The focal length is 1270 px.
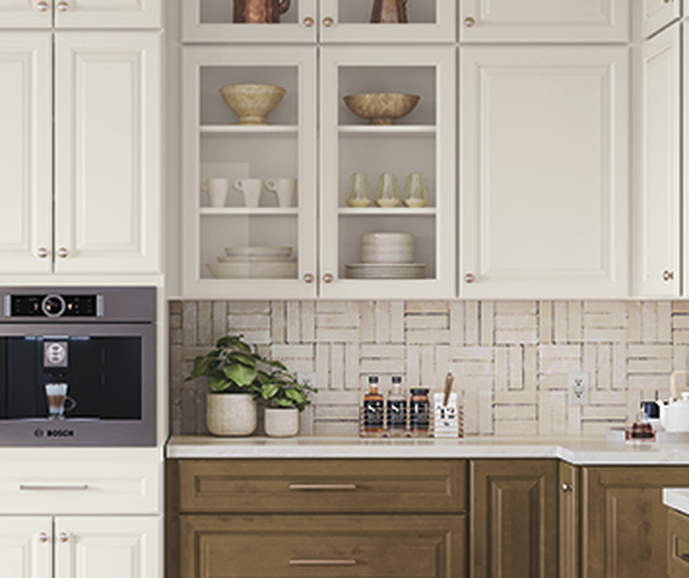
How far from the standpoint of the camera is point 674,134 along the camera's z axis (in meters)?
3.95

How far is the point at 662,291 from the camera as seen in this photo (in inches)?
157

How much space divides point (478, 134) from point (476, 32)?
34 cm

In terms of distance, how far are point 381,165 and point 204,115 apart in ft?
2.09

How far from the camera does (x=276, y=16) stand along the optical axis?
4286 mm

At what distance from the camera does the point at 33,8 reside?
154 inches

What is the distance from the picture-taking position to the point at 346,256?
4.40 metres

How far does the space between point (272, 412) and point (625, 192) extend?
4.50 feet

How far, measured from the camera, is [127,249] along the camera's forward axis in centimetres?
391

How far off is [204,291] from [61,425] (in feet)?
2.14

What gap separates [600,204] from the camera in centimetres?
422

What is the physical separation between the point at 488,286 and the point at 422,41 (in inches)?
32.9

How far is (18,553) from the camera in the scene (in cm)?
384

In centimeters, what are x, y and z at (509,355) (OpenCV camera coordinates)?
(58, 24, 452)

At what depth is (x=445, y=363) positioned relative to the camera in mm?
4509

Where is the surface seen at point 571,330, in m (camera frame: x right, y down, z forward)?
(0.80, 0.15, 4.53)

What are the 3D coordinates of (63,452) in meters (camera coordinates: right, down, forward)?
(-0.87, 0.51, 3.89)

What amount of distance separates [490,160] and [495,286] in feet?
1.36
